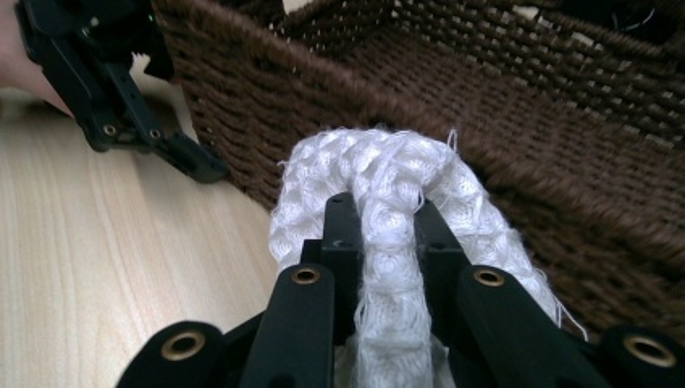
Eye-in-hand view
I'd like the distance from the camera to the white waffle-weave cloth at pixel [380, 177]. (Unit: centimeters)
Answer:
8.9 cm
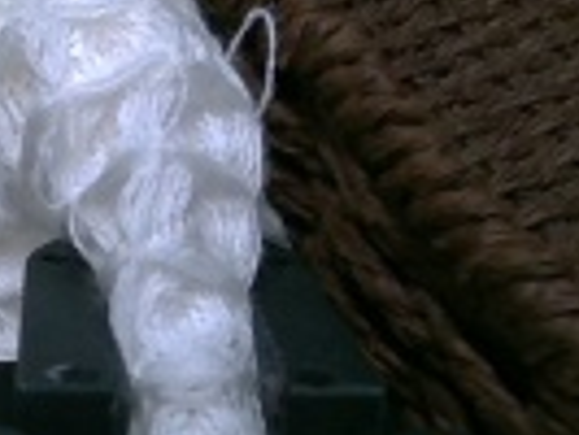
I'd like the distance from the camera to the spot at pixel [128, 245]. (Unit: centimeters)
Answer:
8.4 cm
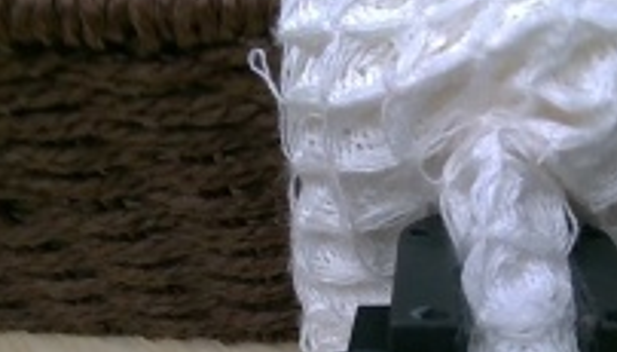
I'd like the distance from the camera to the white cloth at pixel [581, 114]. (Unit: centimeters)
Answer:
8.1 cm
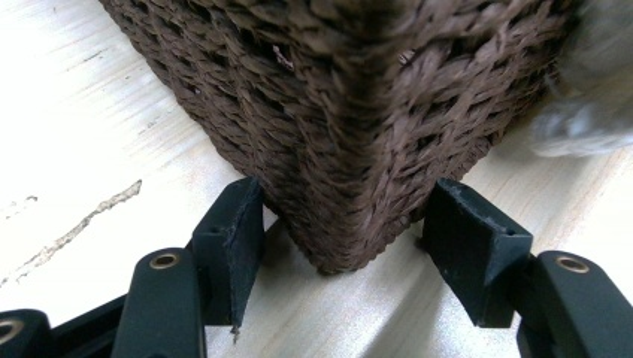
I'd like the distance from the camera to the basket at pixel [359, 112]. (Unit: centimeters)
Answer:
4.6 cm
